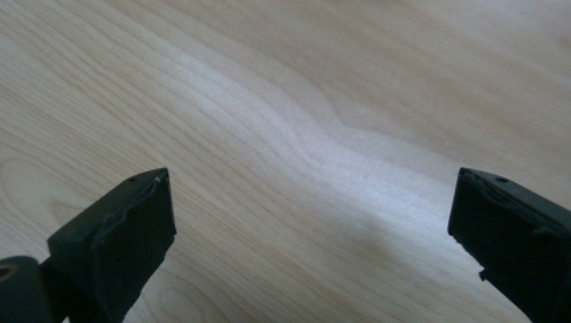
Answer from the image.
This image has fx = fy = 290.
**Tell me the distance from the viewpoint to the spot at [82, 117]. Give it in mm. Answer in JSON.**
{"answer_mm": 168}

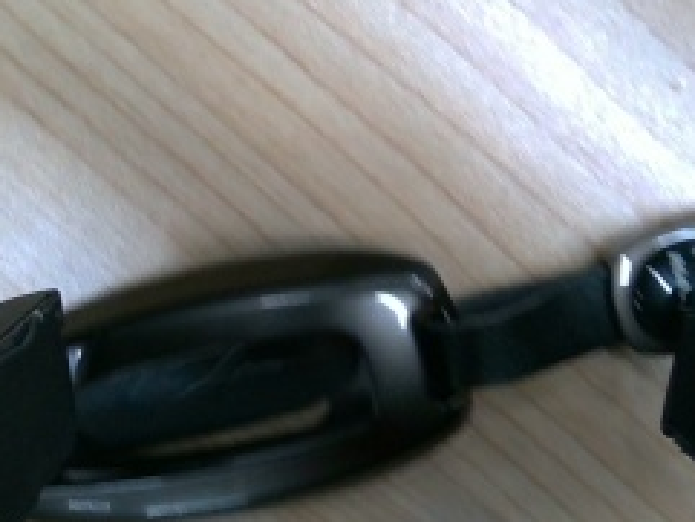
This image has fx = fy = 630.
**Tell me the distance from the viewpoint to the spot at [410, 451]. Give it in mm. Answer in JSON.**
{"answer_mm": 109}

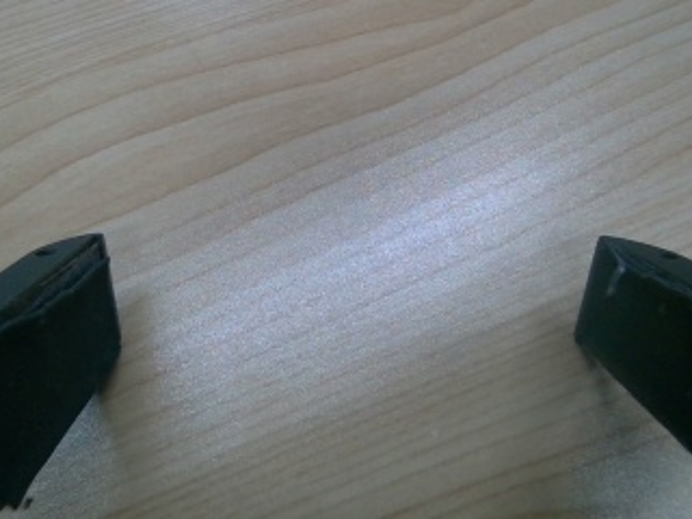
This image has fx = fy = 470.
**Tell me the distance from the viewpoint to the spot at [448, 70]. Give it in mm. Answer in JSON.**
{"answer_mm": 146}

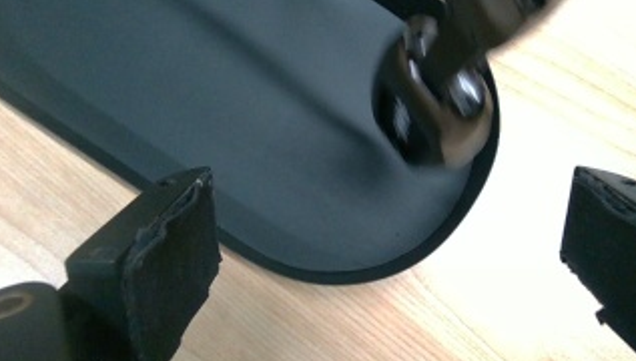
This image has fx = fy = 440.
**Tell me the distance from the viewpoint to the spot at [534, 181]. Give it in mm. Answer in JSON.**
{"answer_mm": 225}

